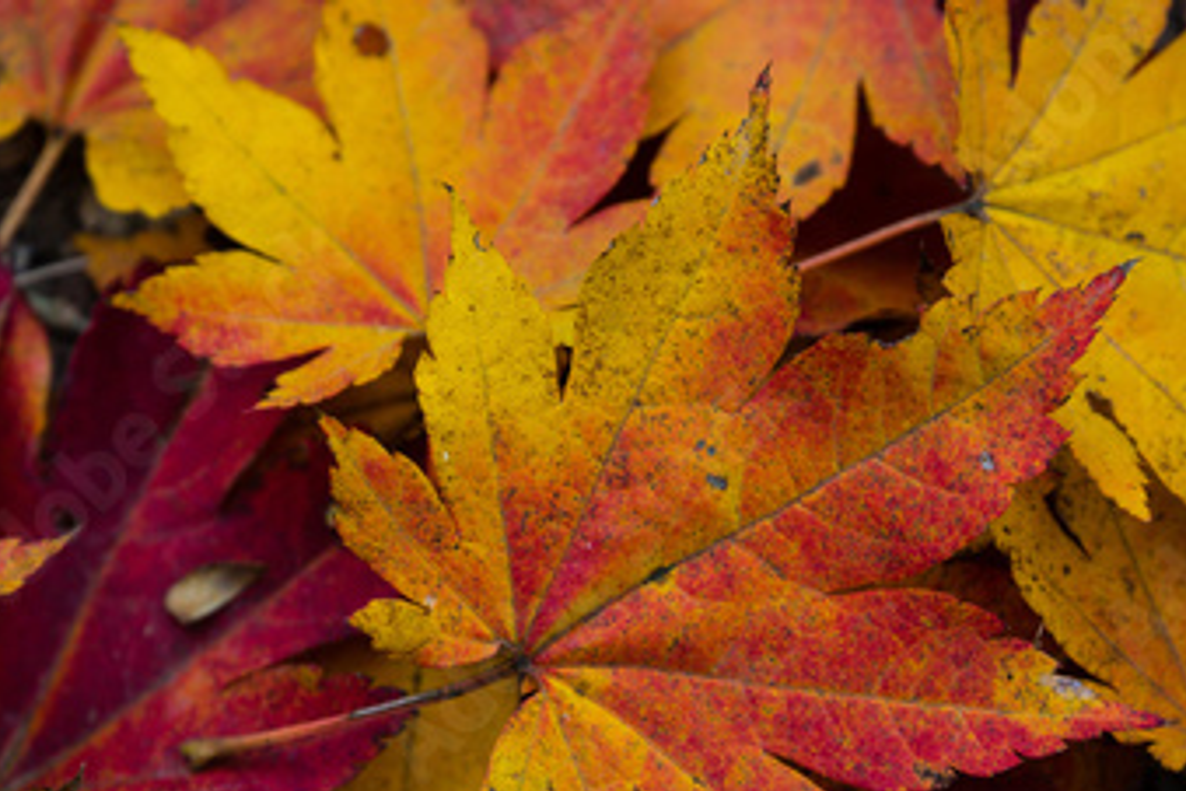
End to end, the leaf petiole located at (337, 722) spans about 1.6 inches.
